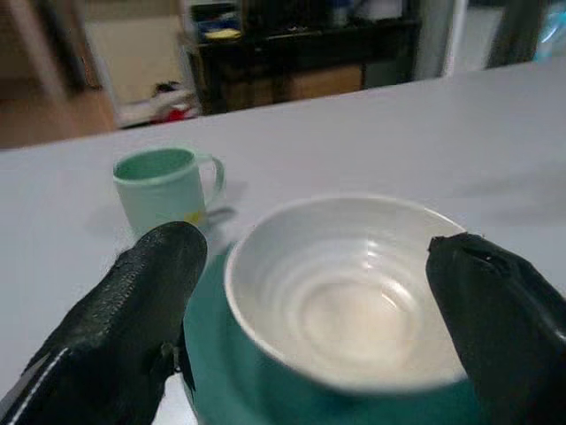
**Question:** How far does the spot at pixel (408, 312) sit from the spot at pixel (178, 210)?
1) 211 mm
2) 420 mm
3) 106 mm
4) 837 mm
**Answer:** 1) 211 mm

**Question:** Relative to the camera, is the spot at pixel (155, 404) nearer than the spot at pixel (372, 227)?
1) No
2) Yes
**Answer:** 2) Yes

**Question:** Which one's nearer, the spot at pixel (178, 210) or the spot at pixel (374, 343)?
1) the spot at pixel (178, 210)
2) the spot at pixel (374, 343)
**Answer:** 2) the spot at pixel (374, 343)

